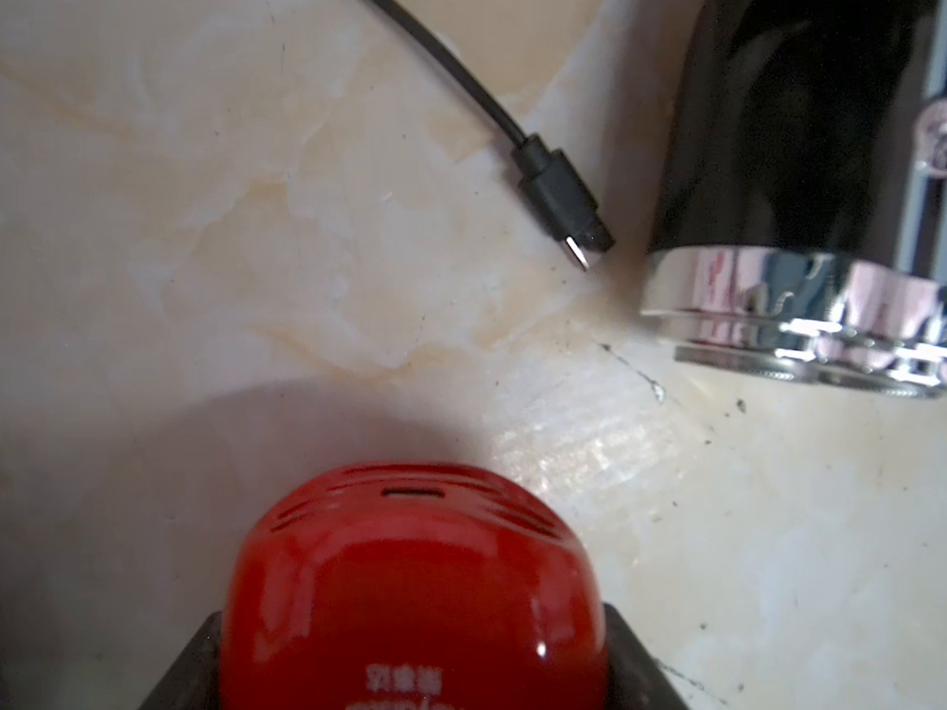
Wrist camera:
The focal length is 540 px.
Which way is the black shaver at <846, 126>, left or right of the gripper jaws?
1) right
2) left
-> 1)
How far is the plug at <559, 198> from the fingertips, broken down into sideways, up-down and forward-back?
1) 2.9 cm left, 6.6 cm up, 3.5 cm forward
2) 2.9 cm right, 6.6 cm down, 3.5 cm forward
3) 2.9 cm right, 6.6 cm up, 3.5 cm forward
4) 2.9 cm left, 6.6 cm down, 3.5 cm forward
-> 3)
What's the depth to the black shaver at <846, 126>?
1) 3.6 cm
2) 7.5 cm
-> 2)
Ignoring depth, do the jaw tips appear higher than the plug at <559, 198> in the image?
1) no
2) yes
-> 1)
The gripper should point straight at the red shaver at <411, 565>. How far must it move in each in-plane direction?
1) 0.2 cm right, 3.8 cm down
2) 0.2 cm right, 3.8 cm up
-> 2)
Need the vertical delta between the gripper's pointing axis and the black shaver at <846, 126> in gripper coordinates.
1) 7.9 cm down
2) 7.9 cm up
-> 2)
